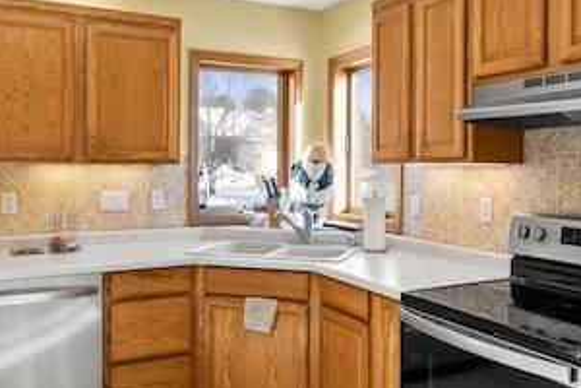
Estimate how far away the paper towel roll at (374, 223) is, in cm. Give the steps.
Edges: (374, 195), (374, 252)
Physical size ~ 31.0 cm
Size in the image = 252 - 195 = 57 px
Focal length ~ 600 px
Distance from the camera = focal length * physical size / size in the image = 600 * 31.0 / 57 = 326.3 cm
